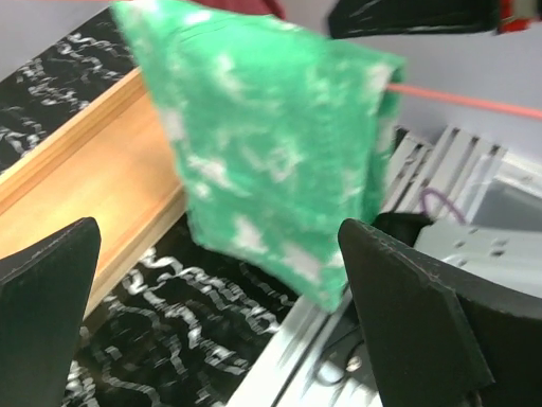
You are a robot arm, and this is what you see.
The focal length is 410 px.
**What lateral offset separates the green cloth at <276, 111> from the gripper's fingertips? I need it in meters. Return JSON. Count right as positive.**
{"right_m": 0.034}

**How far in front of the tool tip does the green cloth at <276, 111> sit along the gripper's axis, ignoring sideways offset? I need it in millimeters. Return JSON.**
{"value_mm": 137}

